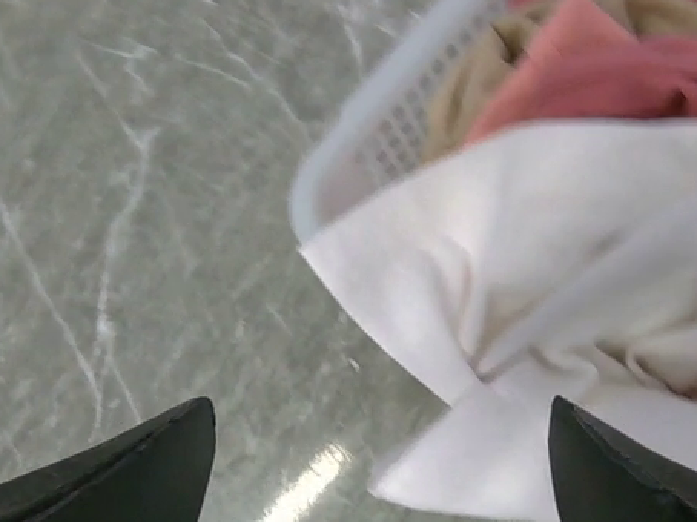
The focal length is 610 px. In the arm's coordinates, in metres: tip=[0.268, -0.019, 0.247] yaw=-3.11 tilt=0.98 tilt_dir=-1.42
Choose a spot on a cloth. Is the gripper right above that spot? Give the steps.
Cloth: at (645, 11)
Where the gripper would land: (466, 407)
Offset right in the picture ≈ 0.094 m
Offset up in the picture ≈ 0.179 m
Picture right, in the arm's axes = (cos(yaw), sin(yaw)) = (cos(-3.11), sin(-3.11)) = (-1.000, -0.032)
Picture up, in the arm's axes = (-sin(yaw), cos(yaw)) = (0.032, -1.000)
Move = offset right * picture right + offset up * picture up = 0.094 * (-1.000, -0.032) + 0.179 * (0.032, -1.000) = (-0.088, -0.182) m
New position = tip + move = (0.268, -0.019) + (-0.088, -0.182) = (0.180, -0.201) m
Distance to move = sqrt((-0.088)^2 + (-0.182)^2) = 0.202 m
Lined up (within 0.02 m)? 0.202 >= 0.02, so no
